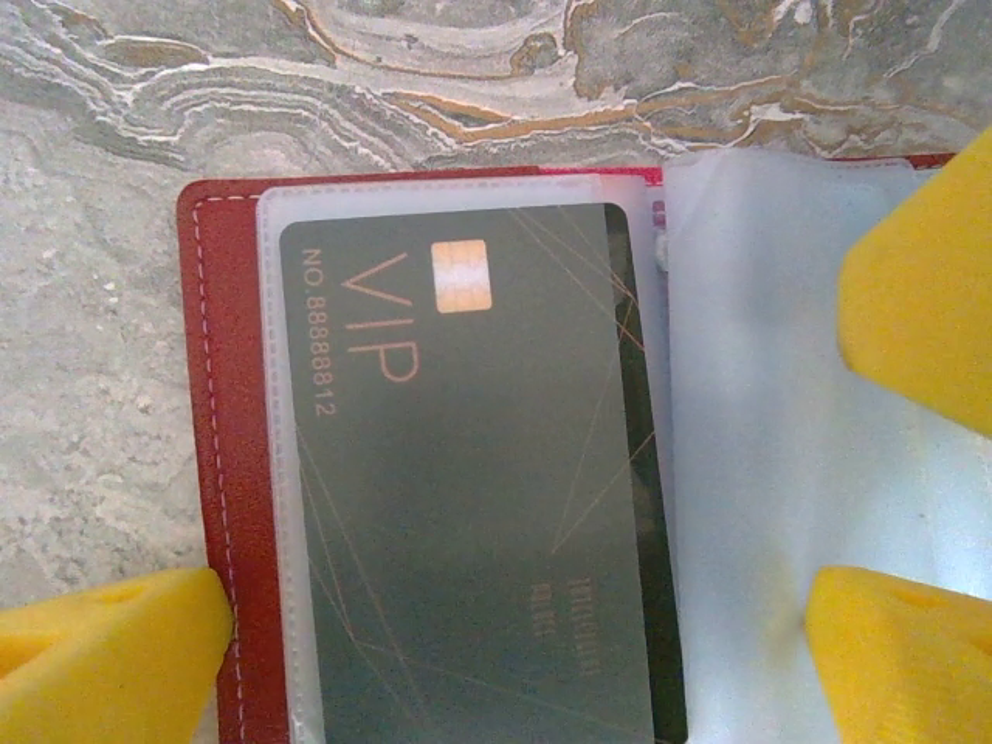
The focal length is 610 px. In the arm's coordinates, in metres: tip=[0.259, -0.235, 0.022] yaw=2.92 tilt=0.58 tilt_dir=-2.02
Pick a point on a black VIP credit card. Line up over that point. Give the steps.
Black VIP credit card: pixel (487, 546)
Spot straight below the gripper: (512, 601)
Error right in the picture ≈ -0.004 m
Error up in the picture ≈ 0.009 m
Picture right, in the arm's axes = (cos(yaw), sin(yaw)) = (cos(2.92), sin(2.92)) = (-0.976, 0.220)
Picture up, in the arm's axes = (-sin(yaw), cos(yaw)) = (-0.220, -0.976)
Move = error right × picture right + error up × picture up = -0.004 × (-0.976, 0.220) + 0.009 × (-0.220, -0.976) = (0.002, -0.010) m
Goal = tip + move = (0.259, -0.235) + (0.002, -0.010) = (0.261, -0.245) m
Length of the move = √(0.002² + (-0.010)²) = 0.010 m
Already lined up (within 0.02 m)? 0.010 < 0.02, so yes
